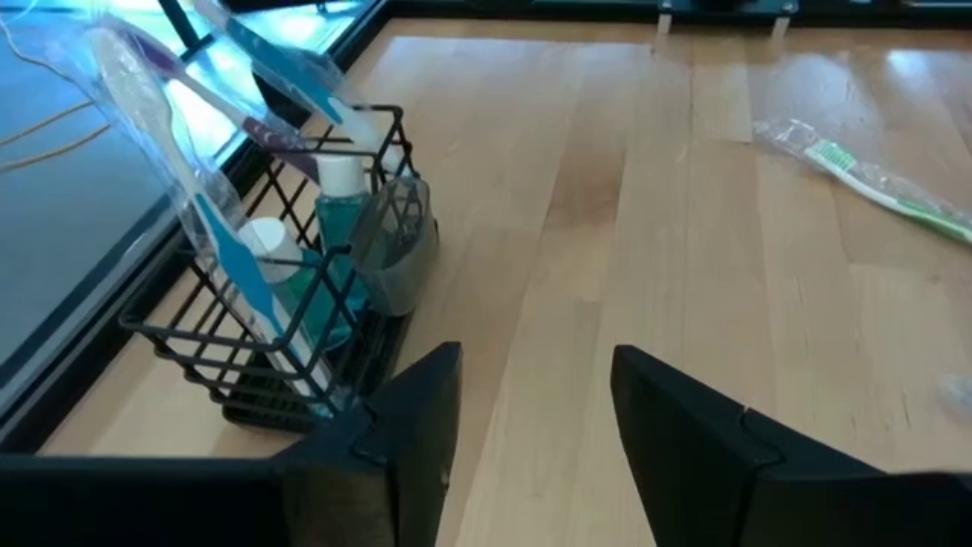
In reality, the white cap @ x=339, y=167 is 2.1 centimetres wide.
